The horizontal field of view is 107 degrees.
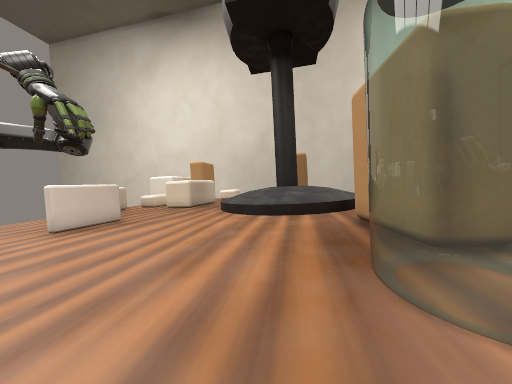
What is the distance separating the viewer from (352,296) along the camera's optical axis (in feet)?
0.373

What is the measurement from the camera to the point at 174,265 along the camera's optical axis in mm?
174

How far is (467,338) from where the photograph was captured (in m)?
0.081

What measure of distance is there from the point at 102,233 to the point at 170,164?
2702mm

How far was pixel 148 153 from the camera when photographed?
2.852m

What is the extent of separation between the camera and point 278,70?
1.902ft

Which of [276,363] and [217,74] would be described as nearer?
[276,363]

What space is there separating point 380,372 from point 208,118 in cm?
289.8

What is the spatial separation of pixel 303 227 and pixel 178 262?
187 mm

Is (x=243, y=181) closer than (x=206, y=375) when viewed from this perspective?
No

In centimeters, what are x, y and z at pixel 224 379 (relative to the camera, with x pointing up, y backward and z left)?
(-6.9, -6.9, 1.2)

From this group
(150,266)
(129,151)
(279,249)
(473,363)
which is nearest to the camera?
(473,363)

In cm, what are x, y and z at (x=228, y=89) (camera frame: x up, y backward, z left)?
(140.3, -258.1, 37.7)

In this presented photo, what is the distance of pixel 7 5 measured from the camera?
2.430m

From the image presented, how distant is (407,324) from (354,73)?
9.482 feet

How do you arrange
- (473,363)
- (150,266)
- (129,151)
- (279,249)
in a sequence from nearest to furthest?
1. (473,363)
2. (150,266)
3. (279,249)
4. (129,151)

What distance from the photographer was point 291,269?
0.504 ft

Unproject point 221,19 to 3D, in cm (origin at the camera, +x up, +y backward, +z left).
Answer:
(233.6, -255.3, 46.7)

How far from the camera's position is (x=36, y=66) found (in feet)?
1.620

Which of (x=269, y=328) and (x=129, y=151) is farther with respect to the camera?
(x=129, y=151)

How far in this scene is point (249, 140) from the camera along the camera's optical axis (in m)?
2.562

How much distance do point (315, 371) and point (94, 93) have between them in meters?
4.205

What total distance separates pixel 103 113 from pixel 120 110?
31.5cm
